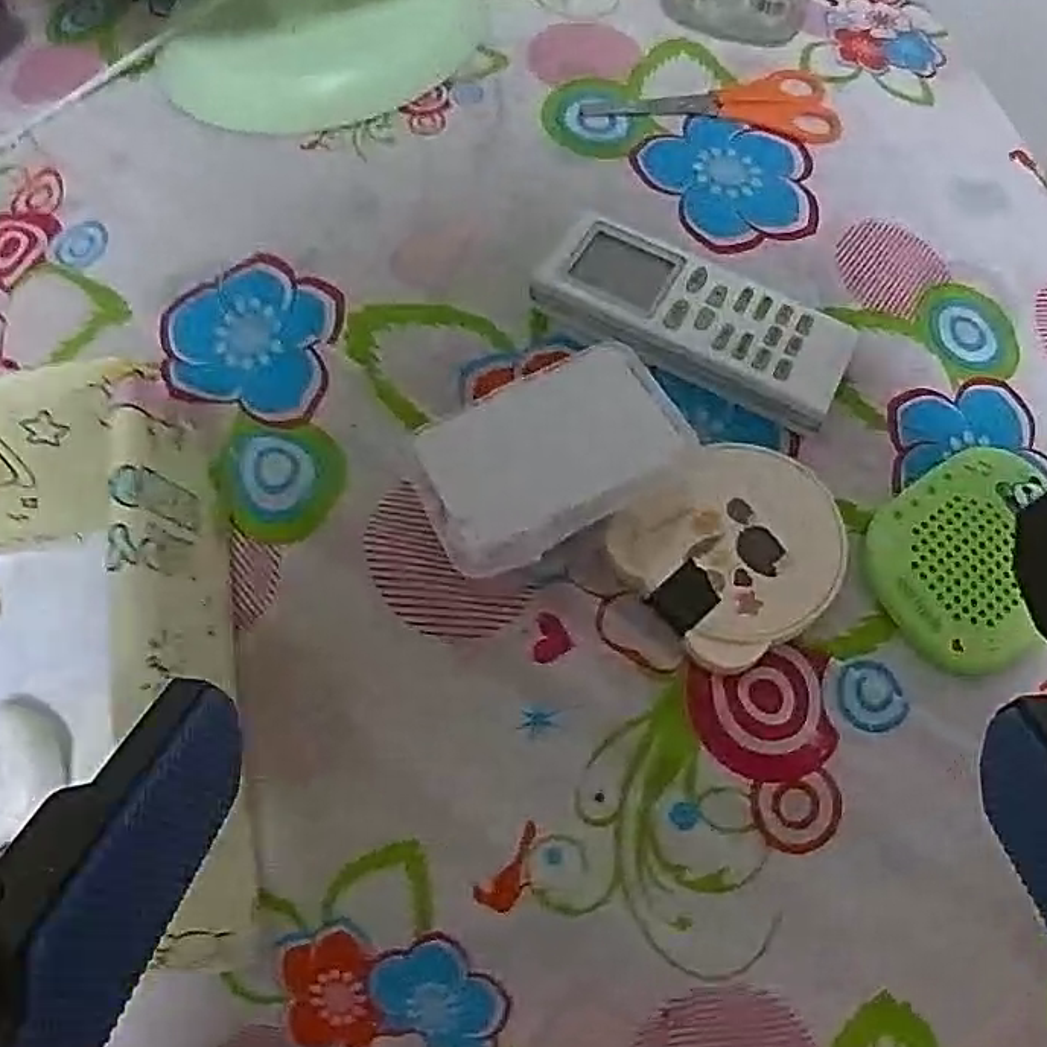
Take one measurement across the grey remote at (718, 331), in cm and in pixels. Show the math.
True size ≈ 11.9 cm
Edges: (550, 256), (839, 385)
Size in the image = sqrt((839 - 550)^2 + (385 - 256)^2) = 316 px
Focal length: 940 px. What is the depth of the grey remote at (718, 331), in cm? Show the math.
Distance = focal length * true size / size in the image = 940 * 11.9 / 316 = 35.4 cm
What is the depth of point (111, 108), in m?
0.41
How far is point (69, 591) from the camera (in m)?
0.28
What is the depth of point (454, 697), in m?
0.28
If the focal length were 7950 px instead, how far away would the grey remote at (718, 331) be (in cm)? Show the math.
Distance = focal length * true size / size in the image = 7950 * 11.9 / 316 = 299.4 cm
